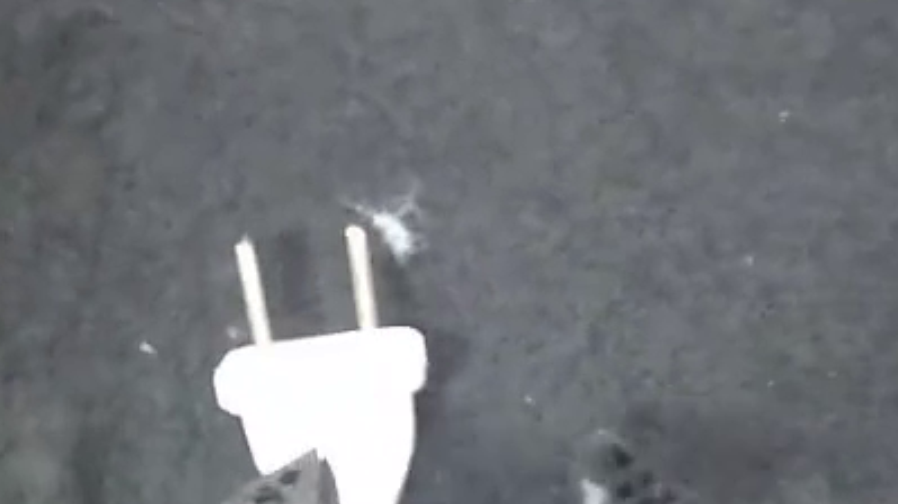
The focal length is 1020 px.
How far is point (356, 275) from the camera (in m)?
0.124
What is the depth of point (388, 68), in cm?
12.0
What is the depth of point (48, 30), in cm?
11.6
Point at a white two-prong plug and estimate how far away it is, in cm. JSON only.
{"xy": [334, 394], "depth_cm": 11.9}
